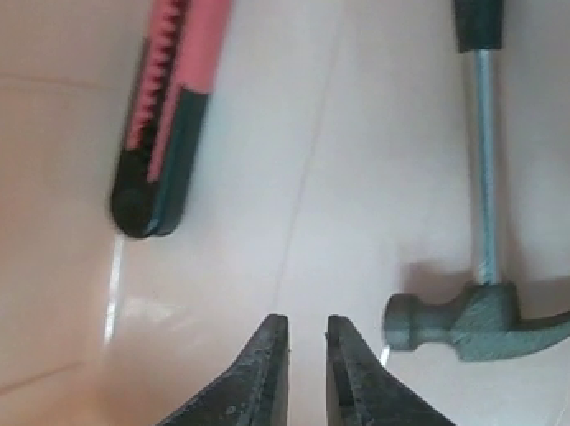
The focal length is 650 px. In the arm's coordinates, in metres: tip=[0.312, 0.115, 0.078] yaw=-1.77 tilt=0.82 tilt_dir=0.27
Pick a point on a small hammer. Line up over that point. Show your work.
Small hammer: at (481, 323)
Where the gripper would land: (392, 272)
Gap right in the image ≈ 0.032 m
Gap up in the image ≈ -0.009 m
Image right, in the arm's axes = (cos(yaw), sin(yaw)) = (cos(-1.77), sin(-1.77)) = (-0.198, -0.980)
Image up, in the arm's axes = (-sin(yaw), cos(yaw)) = (0.980, -0.198)
Move = gap right × image right + gap up × image up = 0.032 × (-0.198, -0.980) + (-0.009) × (0.980, -0.198) = (-0.015, -0.030) m
Goal = tip + move = (0.312, 0.115) + (-0.015, -0.030) = (0.297, 0.085) m
Length of the move = √((-0.015)² + (-0.030)²) = 0.034 m
Already lined up (within 0.02 m)? 0.034 ≥ 0.02, so no
